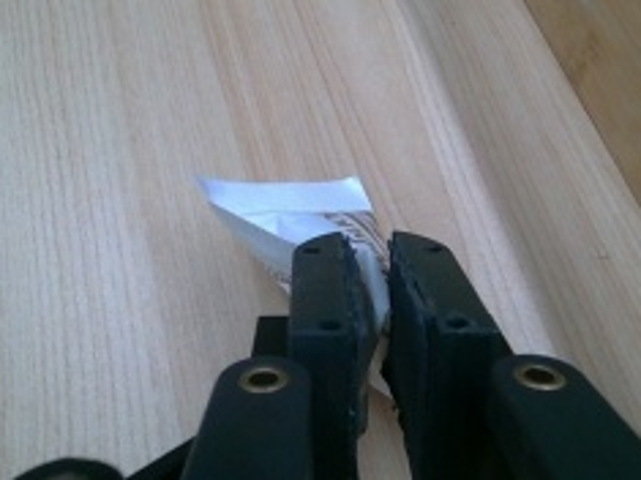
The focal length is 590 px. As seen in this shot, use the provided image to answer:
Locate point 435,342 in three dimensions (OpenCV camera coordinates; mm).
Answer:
(15, 13, 76)

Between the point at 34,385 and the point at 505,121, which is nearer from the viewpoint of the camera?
the point at 34,385

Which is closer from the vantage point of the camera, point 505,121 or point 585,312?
point 585,312

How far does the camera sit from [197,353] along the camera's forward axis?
0.127 m

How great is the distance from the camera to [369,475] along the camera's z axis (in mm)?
117

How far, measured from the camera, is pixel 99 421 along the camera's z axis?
0.120 metres

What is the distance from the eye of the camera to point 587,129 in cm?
15.9

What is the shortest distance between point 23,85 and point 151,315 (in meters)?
0.077

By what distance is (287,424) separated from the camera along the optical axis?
62mm

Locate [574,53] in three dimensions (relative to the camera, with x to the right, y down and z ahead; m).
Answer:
(0.070, -0.051, 0.163)

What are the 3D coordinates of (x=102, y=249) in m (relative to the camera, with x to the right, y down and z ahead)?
(-0.051, 0.002, 0.137)

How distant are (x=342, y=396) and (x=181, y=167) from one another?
90mm

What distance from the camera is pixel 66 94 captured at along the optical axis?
157 millimetres

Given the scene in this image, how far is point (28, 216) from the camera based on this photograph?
0.140 metres

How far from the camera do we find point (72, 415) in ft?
0.393

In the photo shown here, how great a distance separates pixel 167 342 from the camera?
12.8 cm

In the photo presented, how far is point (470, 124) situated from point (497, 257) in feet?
0.130

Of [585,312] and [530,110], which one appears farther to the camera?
[530,110]

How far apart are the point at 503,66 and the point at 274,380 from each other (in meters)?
0.131

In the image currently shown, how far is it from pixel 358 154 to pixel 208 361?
0.064 m

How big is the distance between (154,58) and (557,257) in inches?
4.66
